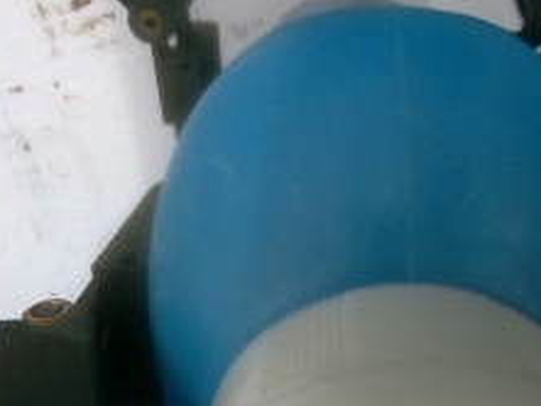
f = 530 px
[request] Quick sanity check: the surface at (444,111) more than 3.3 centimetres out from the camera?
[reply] yep
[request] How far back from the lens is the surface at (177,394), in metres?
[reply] 0.077 metres
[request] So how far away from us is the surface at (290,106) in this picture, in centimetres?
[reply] 7.4 centimetres
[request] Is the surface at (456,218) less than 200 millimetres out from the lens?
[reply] yep
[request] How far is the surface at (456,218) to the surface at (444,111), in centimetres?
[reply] 1.5 centimetres
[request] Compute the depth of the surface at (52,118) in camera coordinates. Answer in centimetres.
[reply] 29.1 centimetres
